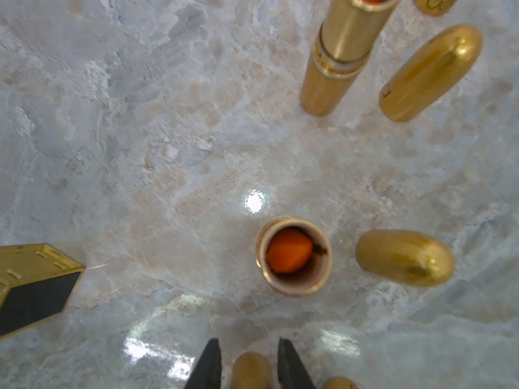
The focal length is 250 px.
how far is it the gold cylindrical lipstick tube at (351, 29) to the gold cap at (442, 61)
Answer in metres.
0.042 meters.
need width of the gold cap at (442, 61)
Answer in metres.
0.018 meters.
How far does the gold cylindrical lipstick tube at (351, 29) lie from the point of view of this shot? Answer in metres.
0.070 meters.
